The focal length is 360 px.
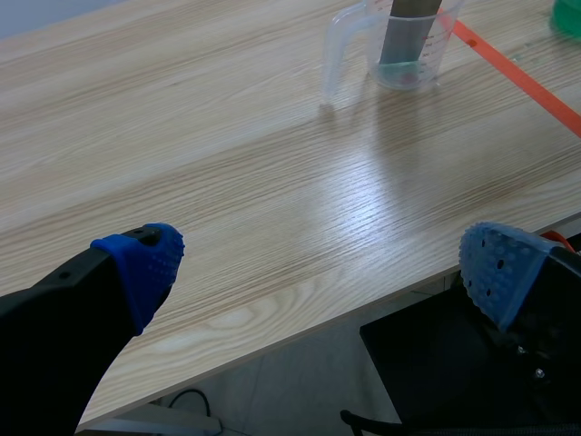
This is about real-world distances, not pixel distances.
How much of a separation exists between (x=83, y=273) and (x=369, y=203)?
26.4 centimetres

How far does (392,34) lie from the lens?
32.0cm

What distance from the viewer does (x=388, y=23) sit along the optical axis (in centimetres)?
31.0

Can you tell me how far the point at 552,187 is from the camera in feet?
0.980

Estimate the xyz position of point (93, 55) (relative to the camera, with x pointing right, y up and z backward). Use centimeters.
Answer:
(-28.0, 23.7, -49.4)

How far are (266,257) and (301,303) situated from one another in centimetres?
5.1

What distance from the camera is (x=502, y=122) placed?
0.342m

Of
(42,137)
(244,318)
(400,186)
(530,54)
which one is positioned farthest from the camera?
(42,137)

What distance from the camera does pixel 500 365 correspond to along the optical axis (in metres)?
0.435

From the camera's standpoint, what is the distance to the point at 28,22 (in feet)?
2.073

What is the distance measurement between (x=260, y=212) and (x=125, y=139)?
0.194m

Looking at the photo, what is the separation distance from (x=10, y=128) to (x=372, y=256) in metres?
0.457

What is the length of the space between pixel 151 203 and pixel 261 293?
0.148 meters

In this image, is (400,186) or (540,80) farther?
(540,80)

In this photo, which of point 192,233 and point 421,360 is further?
point 421,360

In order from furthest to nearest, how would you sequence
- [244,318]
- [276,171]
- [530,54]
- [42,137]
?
[42,137], [530,54], [276,171], [244,318]

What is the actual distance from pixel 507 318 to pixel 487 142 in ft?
0.946

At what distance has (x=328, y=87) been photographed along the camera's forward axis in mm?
368

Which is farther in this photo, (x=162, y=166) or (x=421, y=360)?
(x=421, y=360)

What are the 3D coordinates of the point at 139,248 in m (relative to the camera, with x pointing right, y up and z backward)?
(-0.040, -0.006, -0.092)

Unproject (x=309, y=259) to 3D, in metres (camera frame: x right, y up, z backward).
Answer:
(0.013, -0.028, -0.293)

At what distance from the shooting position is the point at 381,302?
27.2 centimetres

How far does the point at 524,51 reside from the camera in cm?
38.7
